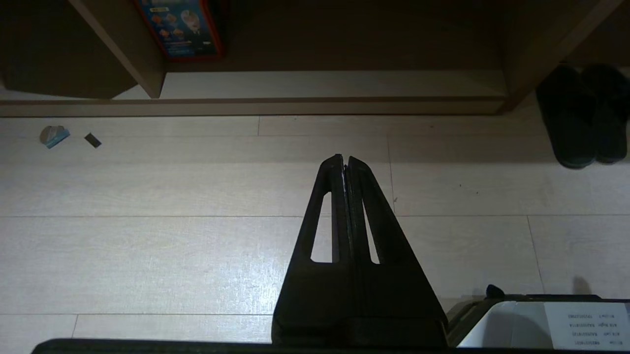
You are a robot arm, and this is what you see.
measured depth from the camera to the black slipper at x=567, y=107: 73.9 centimeters
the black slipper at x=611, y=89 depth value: 74.0 centimeters
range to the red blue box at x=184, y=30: 66.2 centimeters
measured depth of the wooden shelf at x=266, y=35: 76.0 centimeters
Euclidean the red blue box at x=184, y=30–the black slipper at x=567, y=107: 87.3 centimeters
